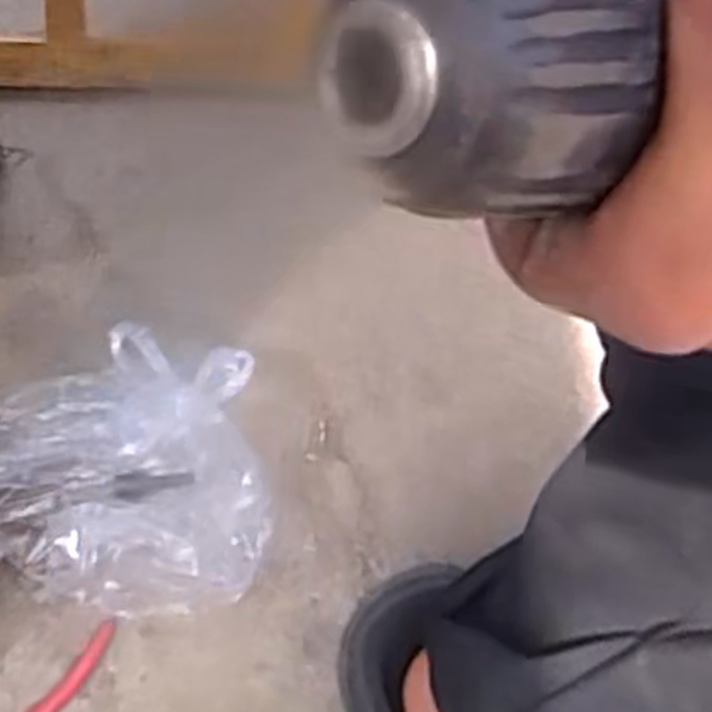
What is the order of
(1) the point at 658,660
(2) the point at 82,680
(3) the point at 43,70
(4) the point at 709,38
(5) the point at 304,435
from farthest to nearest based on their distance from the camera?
1. (3) the point at 43,70
2. (5) the point at 304,435
3. (2) the point at 82,680
4. (1) the point at 658,660
5. (4) the point at 709,38

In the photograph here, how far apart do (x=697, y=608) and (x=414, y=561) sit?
221 mm

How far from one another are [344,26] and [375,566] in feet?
1.497

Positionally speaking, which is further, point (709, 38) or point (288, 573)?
point (288, 573)

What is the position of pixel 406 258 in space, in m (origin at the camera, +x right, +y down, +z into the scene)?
(0.028, -0.059, 0.613)

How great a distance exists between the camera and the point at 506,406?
58.7cm

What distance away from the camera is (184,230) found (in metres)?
0.625

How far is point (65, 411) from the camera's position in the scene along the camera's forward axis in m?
0.539

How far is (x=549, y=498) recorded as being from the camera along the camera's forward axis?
1.365 feet

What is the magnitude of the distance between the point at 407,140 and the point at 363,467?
1.502 ft

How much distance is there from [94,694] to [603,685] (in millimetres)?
268

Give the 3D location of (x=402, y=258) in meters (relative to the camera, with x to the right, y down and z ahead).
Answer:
(0.026, -0.059, 0.613)

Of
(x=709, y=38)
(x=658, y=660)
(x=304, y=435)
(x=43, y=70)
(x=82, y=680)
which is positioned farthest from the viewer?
(x=43, y=70)

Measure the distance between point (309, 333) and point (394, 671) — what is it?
18.7cm

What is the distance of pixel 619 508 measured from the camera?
367mm

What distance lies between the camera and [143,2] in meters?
0.648

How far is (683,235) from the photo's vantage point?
128 mm

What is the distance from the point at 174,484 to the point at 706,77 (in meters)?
0.469

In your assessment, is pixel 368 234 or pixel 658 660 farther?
pixel 368 234

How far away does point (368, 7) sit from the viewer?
0.387 ft

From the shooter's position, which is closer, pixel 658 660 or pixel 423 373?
pixel 658 660

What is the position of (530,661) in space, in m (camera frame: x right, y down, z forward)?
(0.058, 0.104, 0.389)

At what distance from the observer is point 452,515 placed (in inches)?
22.22
